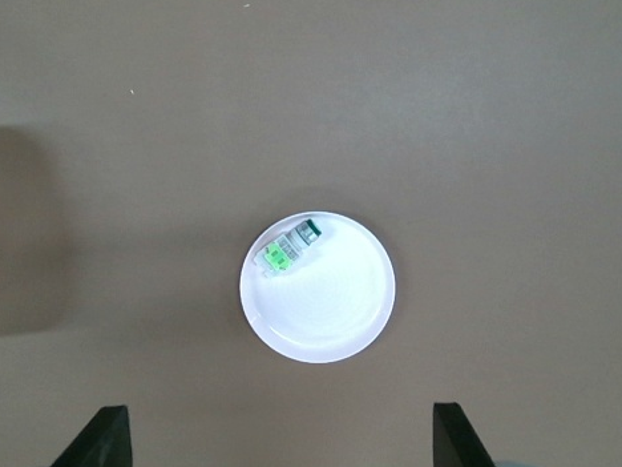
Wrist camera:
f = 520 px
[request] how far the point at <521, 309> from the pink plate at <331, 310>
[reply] 232 mm
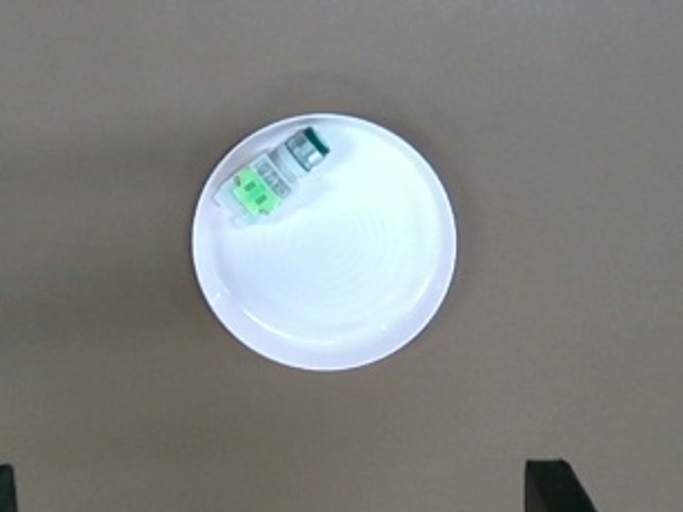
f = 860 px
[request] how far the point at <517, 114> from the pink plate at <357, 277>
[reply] 162 mm
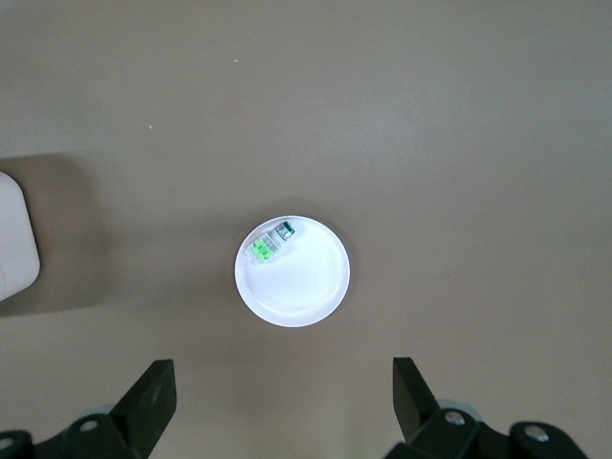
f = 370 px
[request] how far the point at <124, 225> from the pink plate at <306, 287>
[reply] 314 mm
